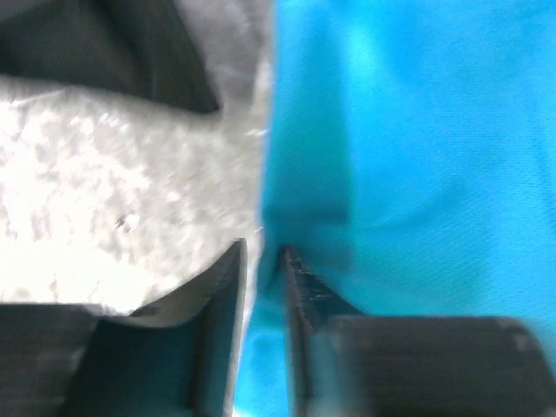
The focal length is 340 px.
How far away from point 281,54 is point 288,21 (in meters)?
0.014

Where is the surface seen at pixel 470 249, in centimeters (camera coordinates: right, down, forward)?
(7.9, 1.6, 13.8)

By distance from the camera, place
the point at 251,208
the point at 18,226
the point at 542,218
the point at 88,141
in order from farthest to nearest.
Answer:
the point at 18,226 > the point at 88,141 > the point at 251,208 > the point at 542,218

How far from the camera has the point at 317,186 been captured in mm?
148

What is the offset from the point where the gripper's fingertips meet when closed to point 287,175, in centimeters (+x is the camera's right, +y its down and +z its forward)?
(1.0, -3.3, 0.0)

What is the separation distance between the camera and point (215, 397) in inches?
3.81

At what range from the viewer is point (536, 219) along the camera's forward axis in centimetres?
13.2

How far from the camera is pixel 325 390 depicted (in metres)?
0.054

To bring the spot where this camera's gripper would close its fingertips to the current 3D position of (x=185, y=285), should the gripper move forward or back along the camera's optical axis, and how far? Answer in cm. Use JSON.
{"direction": "back", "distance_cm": 5.4}

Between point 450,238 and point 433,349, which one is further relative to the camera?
point 450,238

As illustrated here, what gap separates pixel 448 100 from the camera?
5.31 inches

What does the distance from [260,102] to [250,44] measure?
30 millimetres

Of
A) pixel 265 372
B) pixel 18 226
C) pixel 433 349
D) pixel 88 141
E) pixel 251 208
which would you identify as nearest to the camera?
pixel 433 349

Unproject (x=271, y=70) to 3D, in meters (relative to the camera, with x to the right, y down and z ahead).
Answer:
(-0.003, -0.072, 0.175)

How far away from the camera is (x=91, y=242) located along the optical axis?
0.737 ft

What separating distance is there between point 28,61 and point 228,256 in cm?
9.3

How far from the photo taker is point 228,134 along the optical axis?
7.33 inches

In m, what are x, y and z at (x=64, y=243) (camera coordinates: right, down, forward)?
(-0.146, 0.023, 0.232)

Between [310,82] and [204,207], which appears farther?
[204,207]

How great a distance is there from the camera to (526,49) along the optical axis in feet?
0.416

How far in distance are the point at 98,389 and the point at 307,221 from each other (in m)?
0.118

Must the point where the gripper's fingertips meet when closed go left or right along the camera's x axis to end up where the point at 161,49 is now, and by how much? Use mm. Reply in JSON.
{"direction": "left", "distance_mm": 37}

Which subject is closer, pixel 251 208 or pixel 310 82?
pixel 310 82

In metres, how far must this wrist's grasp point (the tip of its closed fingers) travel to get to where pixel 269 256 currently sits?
0.009

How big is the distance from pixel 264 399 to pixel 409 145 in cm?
13.5

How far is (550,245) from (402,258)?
5.5cm

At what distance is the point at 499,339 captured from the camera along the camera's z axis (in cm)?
3.2
